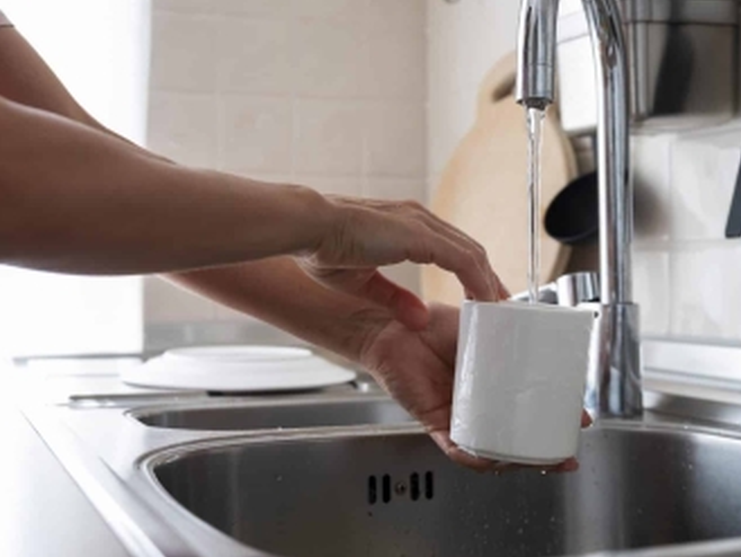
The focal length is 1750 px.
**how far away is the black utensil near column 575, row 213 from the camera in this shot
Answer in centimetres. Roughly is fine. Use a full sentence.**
The z-distance from the camera to the black utensil near column 575, row 213 is 161 cm.

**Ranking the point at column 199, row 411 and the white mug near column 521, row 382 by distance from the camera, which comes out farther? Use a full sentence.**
Of the point at column 199, row 411 and the white mug near column 521, row 382, the one farther from the camera is the point at column 199, row 411.

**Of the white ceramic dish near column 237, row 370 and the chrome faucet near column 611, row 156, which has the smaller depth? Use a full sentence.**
Between the white ceramic dish near column 237, row 370 and the chrome faucet near column 611, row 156, the one closer to the camera is the chrome faucet.

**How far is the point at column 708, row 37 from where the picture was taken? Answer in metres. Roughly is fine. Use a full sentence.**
The depth of the point at column 708, row 37 is 1.41 m.

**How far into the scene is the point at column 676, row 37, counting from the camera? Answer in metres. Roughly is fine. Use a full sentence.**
Along the camera's viewing axis, the point at column 676, row 37 is 1.41 m out.

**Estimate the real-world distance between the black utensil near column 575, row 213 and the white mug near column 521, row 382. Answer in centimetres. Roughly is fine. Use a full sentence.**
Measured point to point, the black utensil near column 575, row 213 and the white mug near column 521, row 382 are 60 cm apart.

